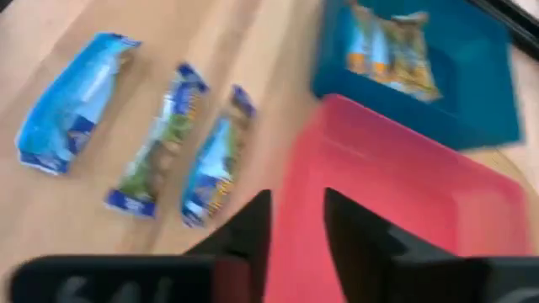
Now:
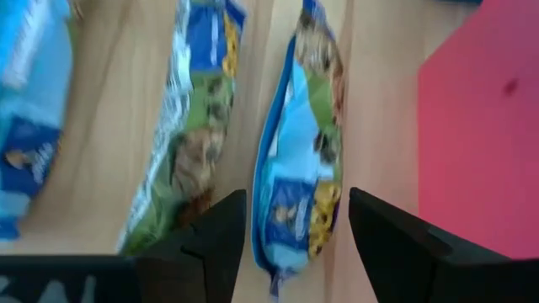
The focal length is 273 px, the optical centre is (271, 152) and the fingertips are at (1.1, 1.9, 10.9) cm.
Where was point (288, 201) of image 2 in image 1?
[202, 185]
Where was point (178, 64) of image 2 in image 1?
[164, 108]
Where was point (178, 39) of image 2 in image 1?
[168, 97]
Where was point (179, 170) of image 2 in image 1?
[154, 157]
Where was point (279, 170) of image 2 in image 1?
[201, 170]
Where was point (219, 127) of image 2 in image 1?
[178, 142]
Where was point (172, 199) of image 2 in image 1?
[147, 168]
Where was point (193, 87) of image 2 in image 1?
[169, 120]
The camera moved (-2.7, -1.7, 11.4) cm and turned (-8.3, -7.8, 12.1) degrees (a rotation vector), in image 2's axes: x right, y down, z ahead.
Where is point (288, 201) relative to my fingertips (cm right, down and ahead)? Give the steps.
Match in image 1: (202, 185)
Lens distortion: small
Corrected for the turn = (202, 185) rotated by (8.3, 7.8, -12.1) degrees = (245, 155)
Parallax in y = 155 − 201 = -46 px
Pixels from centre = 155 − 152 = 3 px
Depth = (focal length × move down − pixels from centre × move ahead) ÷ parallax = (273 × (-1.7) − 3 × 11.4) ÷ (-46) = (-464.1 − 34.2) ÷ (-46) = -498.3 ÷ (-46) = 10.8 cm
Right of the camera = (x − centre x) × depth ÷ focal length = (288 − 271) × 10.8 ÷ 273 = 0.7 cm
Down from the camera = (y − centre y) × depth ÷ focal length = (201 − 152) × 10.8 ÷ 273 = 1.9 cm
Offset = (right, down, depth) − fingertips = (0.7, 1.9, 10.8) − (1.1, 1.9, 10.9) = (-0.4, 0.0, -0.1) cm
Would closing now pinch that exact spot? yes
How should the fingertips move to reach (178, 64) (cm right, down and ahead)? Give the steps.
Match in image 1: (164, 108)
Lens distortion: small
Corrected for the turn = (164, 108) rotated by (8.3, 7.8, -12.1) degrees = (192, 89)
Parallax in y = 89 − 64 = 25 px
Pixels from centre = 89 − 152 = -63 px
Depth = (focal length × move down − pixels from centre × move ahead) ÷ parallax = (273 × (-1.7) − (-63) × 11.4) ÷ 25 = (-464.1 − (-718.2)) ÷ 25 = 254.1 ÷ 25 = 10.2 cm
Right of the camera = (x − centre x) × depth ÷ focal length = (178 − 271) × 10.2 ÷ 273 = -3.5 cm
Down from the camera = (y − centre y) × depth ÷ focal length = (64 − 152) × 10.2 ÷ 273 = -3.3 cm
Offset = (right, down, depth) − fingertips = (-3.5, -3.3, 10.2) − (1.1, 1.9, 10.9) = (-4.6, -5.2, -0.7) cm
Would closing now pinch that exact spot? no
